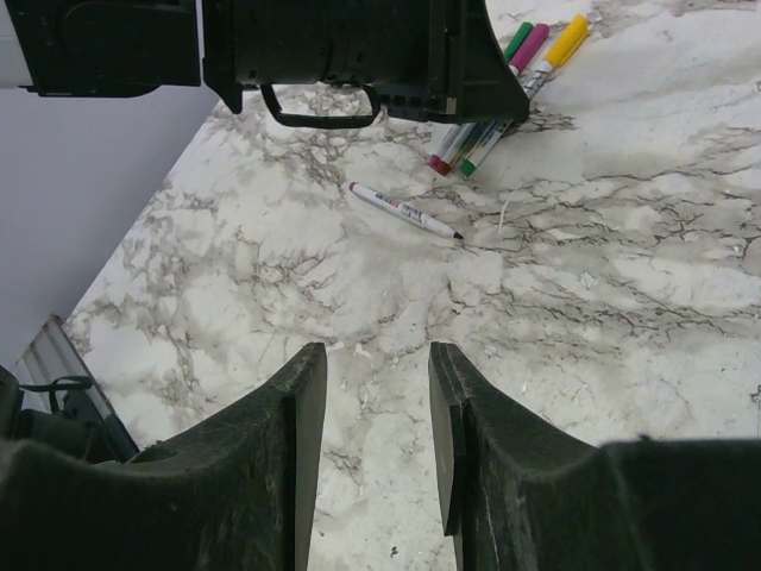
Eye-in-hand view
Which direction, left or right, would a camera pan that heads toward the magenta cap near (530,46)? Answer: right
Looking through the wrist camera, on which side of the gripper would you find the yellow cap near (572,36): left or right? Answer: right
